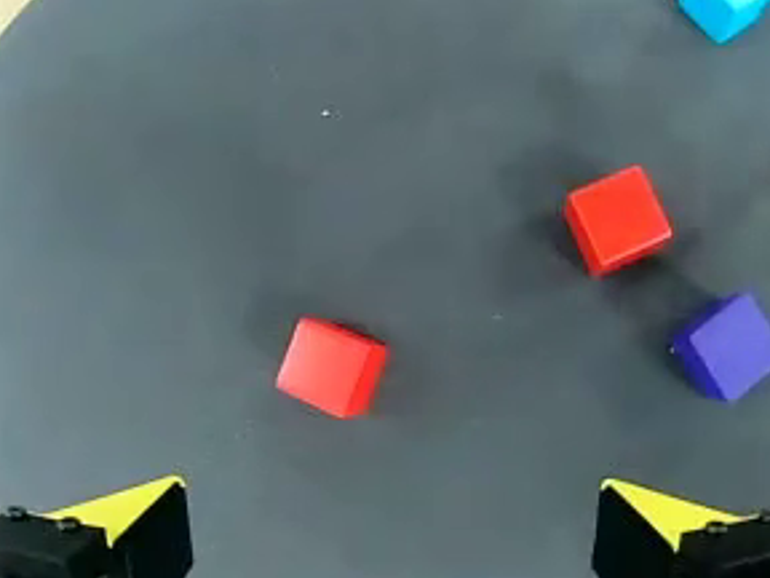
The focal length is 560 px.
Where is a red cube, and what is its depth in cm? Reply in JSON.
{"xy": [330, 370], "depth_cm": 20.9}
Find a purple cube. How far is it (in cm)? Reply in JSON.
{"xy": [728, 349], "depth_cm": 17.5}
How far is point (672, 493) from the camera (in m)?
0.200
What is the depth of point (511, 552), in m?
0.212
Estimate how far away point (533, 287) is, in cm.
22.5
